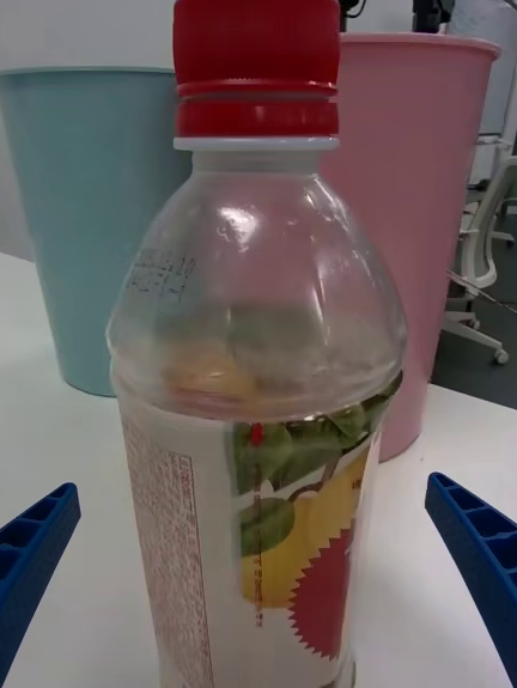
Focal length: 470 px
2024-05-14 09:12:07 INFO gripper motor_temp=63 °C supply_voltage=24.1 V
Prompt: The spot at pixel (18,174) or the spot at pixel (284,96): which one is farther away from the camera? Reply in plain English.
Response: Of the two, the spot at pixel (18,174) and the spot at pixel (284,96), the farther is the spot at pixel (18,174).

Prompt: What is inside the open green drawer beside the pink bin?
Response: There's no green drawer there; a teal bin stands near the pink one.

Prompt: Which one is closer to the lens, the spot at pixel (60,457) or the red screw cap located at (256,61), in this image? Reply in plain English.
Response: Between the spot at pixel (60,457) and the red screw cap located at (256,61), the one closer to the camera is the red screw cap located at (256,61).

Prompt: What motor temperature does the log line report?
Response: 63 °C

Prompt: Answer this for the image: the spot at pixel (360,22) closer to the camera than the spot at pixel (194,275)?
Response: no

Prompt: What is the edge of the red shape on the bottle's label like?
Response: It has a jagged, zigzag edge.

Prompt: Give me the depth of the spot at pixel (445,555). Use centimetres. No need to be exact. Reply in plain English.
Response: From where the picture was taken, the spot at pixel (445,555) is about 22 centimetres away.

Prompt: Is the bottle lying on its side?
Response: No, it's upright.

